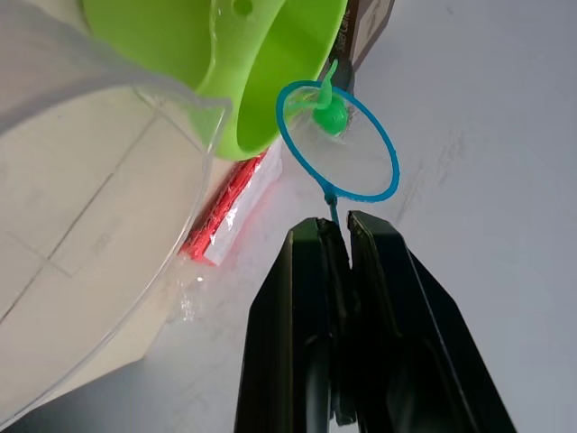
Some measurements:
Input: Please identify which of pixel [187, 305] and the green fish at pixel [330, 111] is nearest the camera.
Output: green fish at pixel [330, 111]
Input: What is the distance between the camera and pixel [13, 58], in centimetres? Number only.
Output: 10.8
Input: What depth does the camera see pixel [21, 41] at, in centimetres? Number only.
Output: 11.5
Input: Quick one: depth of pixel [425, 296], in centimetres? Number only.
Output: 6.3
